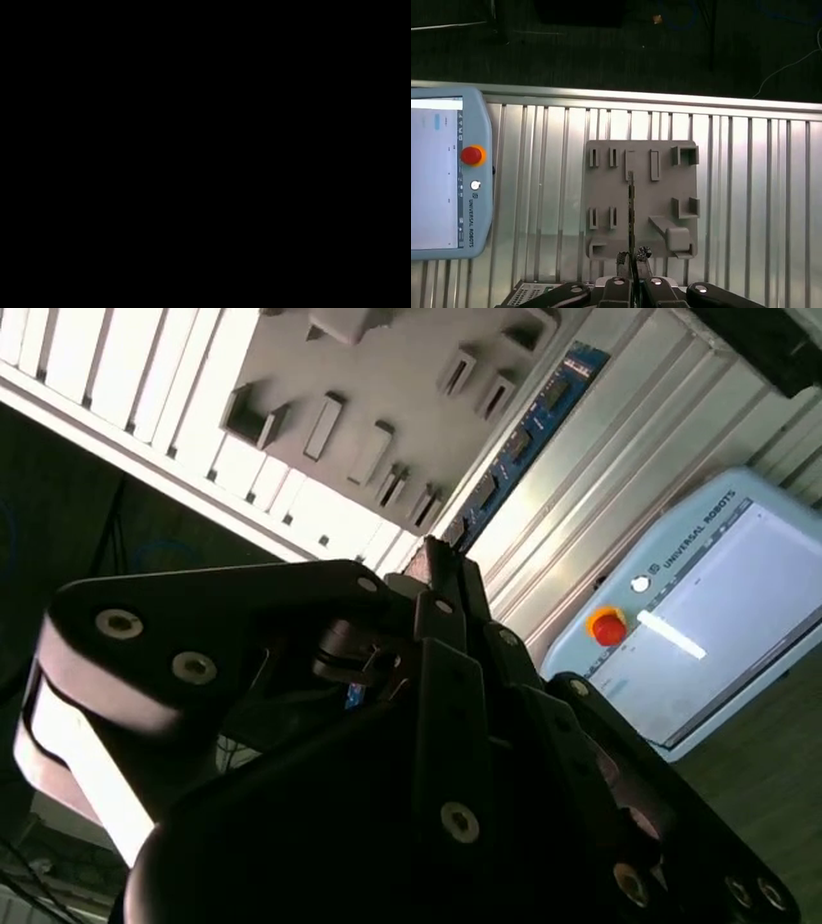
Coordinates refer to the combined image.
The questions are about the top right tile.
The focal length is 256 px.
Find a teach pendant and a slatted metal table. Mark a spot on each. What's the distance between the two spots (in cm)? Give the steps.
Teach pendant: pixel (442, 173), depth ≈ 43.2 cm
Slatted metal table: pixel (757, 193), depth ≈ 49.1 cm
Gap in the image plane ≈ 57.4 cm
Depth gap = 49.1 - 43.2 = 5.9 cm
Distance = sqrt(gap in the image plane^2 + depth gap^2) = sqrt(57.4^2 + 5.9^2) = 57.7 cm
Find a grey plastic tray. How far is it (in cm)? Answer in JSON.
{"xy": [667, 176], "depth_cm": 47.7}
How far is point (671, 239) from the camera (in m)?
0.333
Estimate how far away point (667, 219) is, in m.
0.449
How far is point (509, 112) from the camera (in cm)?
47.7
